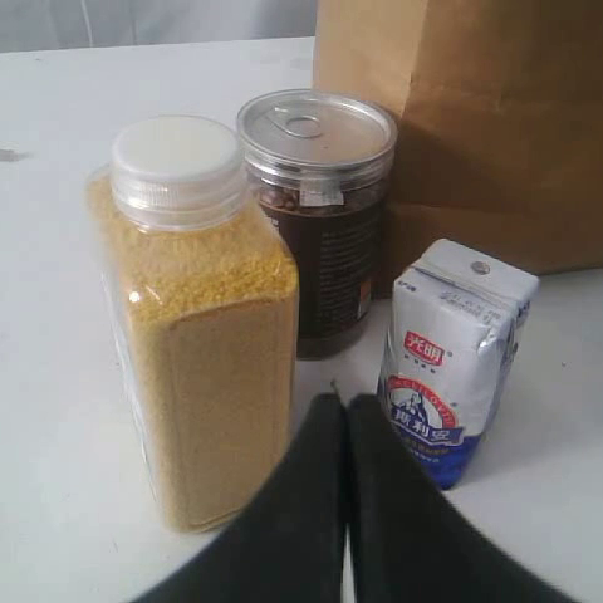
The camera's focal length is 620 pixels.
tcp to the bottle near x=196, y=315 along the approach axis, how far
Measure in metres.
~0.058m

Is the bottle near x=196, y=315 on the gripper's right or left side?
left

